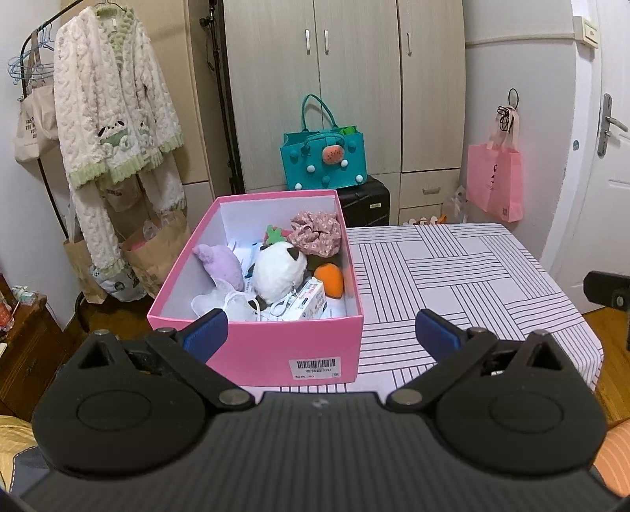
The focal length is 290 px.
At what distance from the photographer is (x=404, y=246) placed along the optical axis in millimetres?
526

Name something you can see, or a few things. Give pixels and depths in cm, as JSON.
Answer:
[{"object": "pink box", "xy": [256, 347], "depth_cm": 25.6}, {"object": "small carton", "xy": [311, 299], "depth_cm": 35.9}]

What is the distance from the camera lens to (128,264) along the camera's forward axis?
109.7cm

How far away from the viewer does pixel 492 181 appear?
1.003 meters

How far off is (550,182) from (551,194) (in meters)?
0.040

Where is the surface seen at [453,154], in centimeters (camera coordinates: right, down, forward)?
(65.8, -43.7, 129.1)

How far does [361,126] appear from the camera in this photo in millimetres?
1160

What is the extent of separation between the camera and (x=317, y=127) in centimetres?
112.6

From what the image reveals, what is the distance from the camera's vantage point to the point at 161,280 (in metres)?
1.059

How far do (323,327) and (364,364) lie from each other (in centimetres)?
11.4

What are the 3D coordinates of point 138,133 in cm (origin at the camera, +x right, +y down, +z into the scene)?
(-63.7, -39.0, 84.4)

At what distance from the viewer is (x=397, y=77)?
106.7 cm

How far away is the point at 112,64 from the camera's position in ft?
2.124

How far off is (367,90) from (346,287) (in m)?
1.001

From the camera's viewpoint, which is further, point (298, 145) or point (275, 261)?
point (298, 145)

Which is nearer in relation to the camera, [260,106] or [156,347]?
[156,347]

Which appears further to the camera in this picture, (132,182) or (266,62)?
(132,182)

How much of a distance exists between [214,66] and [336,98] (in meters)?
0.630
